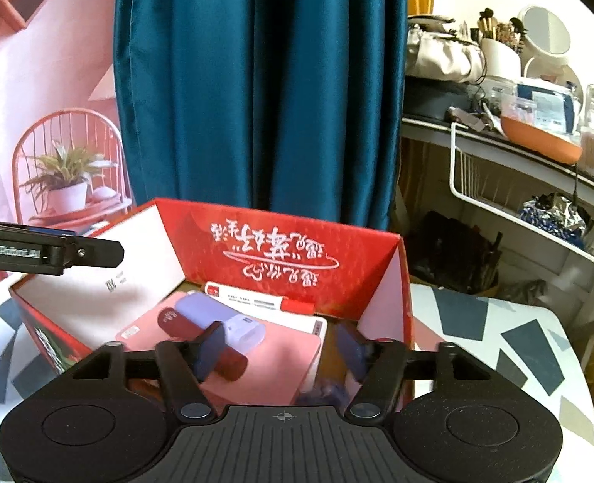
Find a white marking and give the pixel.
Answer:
(11, 252)

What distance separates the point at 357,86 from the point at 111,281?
0.410 meters

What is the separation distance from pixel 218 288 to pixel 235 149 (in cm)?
21.0

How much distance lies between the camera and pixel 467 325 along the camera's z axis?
33.9 cm

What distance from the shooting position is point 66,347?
0.125 m

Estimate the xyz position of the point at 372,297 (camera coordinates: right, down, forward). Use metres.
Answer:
(0.082, 0.060, 0.302)

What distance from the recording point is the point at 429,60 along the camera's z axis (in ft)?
1.272

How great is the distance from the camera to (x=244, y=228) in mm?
315

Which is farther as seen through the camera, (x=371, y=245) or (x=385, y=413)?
(x=371, y=245)

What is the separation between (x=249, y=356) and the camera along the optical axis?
235mm

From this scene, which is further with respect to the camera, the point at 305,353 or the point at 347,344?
the point at 305,353

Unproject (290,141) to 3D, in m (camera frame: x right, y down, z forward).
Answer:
(-0.009, -0.146, 0.407)

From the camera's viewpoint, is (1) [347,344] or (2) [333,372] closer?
(1) [347,344]

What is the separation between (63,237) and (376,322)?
0.782 ft

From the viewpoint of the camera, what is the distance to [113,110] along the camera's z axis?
2.305ft

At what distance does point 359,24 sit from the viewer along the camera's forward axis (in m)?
0.327

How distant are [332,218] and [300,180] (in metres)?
0.079

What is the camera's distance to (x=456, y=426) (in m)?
0.045
